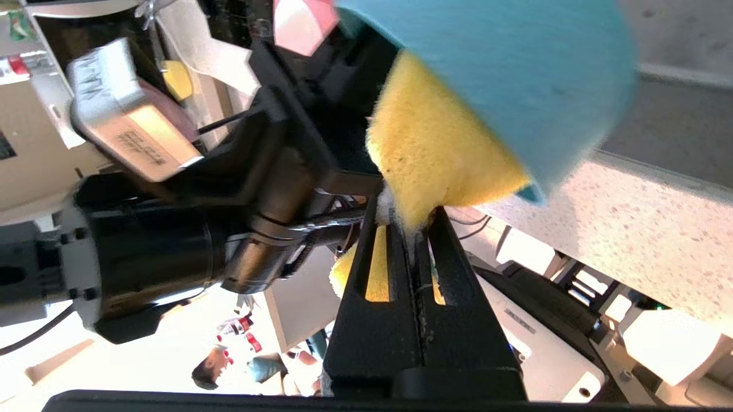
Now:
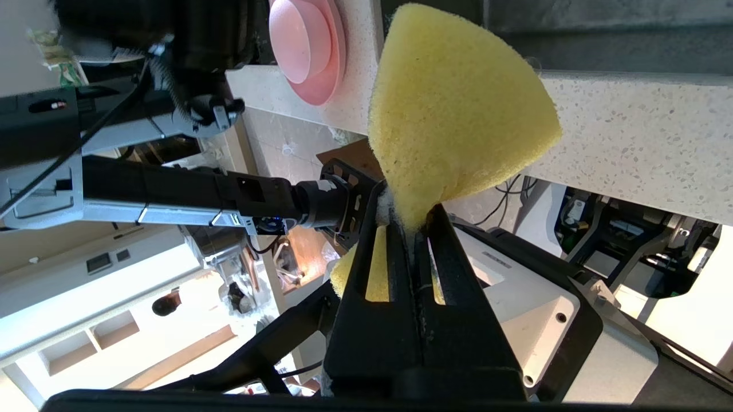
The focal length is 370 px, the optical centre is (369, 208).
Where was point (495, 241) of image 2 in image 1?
[515, 291]
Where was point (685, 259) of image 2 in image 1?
hidden
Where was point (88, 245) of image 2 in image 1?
[54, 196]
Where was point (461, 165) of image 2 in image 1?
moved
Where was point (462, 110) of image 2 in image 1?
moved
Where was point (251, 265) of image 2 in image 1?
hidden
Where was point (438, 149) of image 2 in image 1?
moved
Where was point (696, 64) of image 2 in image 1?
out of view
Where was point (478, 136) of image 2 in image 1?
moved
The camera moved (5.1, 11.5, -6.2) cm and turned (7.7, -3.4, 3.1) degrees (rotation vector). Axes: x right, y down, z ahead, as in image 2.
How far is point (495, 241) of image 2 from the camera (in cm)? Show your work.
Match in image 1: (515, 291)
Lens distortion: small
Corrected for the turn = (515, 291) rotated by (-7.7, 3.4, -3.1) degrees = (554, 339)
Parallax in y = 339 − 241 = 98 px
Pixels from centre = 339 − 208 = 131 px
Depth = (focal length × move down − pixels from centre × move ahead) ÷ parallax = (370 × 11.5 − 131 × (-6.2)) ÷ 98 = (4255 − (-812.2)) ÷ 98 = 5067.2 ÷ 98 = 51.7 cm
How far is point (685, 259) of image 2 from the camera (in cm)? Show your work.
Match in image 1: hidden, so can't triangulate
Depth ≈ 90.0 cm
